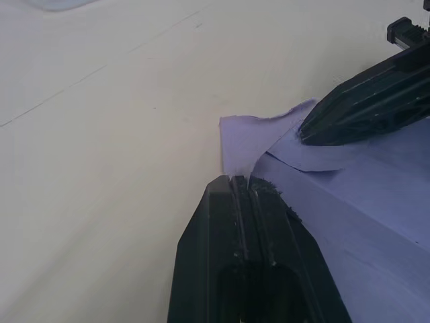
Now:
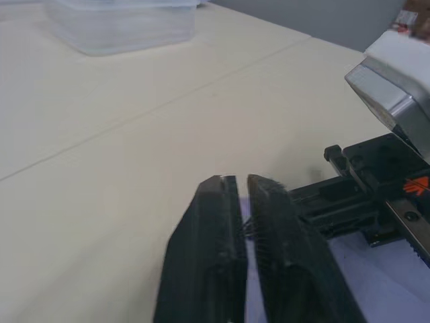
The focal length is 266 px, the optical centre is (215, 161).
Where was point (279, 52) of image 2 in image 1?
out of view
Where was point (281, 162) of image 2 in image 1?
[314, 79]
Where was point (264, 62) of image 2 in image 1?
out of view
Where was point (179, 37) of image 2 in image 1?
out of view
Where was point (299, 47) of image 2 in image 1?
out of view
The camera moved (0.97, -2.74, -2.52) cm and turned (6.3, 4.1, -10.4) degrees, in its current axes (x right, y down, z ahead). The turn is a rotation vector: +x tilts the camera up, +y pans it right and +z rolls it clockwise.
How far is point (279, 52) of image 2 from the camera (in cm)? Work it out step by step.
Same point in image 1: out of view, so can't triangulate
Estimated depth ≈ 48.3 cm
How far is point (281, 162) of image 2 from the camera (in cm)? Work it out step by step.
Same point in image 1: (314, 79)
Lens distortion: small
Without the rotation = (314, 79) rotated by (-6.3, -4.1, 10.4) degrees = (301, 128)
Shift in y = 128 - 162 = -34 px
Pixels from centre = 128 - 161 = -33 px
Depth = (focal length · move down - pixels from centre · move ahead) / shift = (266 · (-2.74) - (-33) · (-2.52)) / (-34) = (-728.84 - 83.16) / (-34) = -812 / (-34) = 23.9 cm
